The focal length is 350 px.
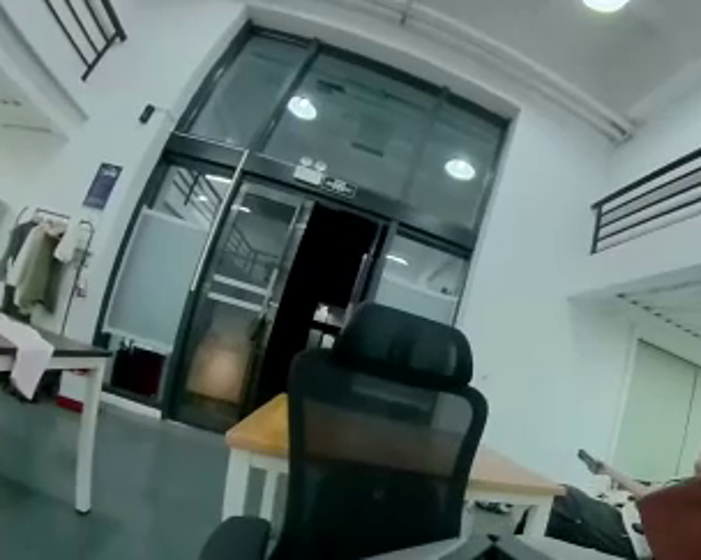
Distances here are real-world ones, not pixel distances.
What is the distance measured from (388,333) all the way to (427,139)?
12.258ft

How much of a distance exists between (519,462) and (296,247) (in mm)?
3139

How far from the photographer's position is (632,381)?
10.154ft

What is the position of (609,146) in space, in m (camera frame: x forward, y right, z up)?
(3.769, 3.159, 1.995)

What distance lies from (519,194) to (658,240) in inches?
63.81

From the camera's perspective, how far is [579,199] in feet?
11.79

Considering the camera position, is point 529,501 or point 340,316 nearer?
point 529,501

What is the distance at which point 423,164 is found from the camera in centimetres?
398.4

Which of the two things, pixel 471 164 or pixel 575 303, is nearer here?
pixel 575 303

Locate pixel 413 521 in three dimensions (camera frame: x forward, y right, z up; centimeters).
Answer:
(68.4, 10.9, -55.4)

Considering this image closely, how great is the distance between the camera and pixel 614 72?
3111mm

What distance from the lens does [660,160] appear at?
8.971 feet

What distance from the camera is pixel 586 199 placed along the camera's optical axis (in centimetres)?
359.2

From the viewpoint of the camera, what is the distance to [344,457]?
28.87 inches

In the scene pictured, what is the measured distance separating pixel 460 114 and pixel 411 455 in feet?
14.29

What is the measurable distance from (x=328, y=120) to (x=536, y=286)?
2.92 m

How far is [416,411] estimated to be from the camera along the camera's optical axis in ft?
2.64

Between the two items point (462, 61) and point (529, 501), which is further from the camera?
point (462, 61)

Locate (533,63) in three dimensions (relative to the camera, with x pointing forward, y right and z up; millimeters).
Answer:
(3506, 1817, 2612)

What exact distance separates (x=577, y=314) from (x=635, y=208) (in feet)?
4.42

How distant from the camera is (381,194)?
378.0 centimetres
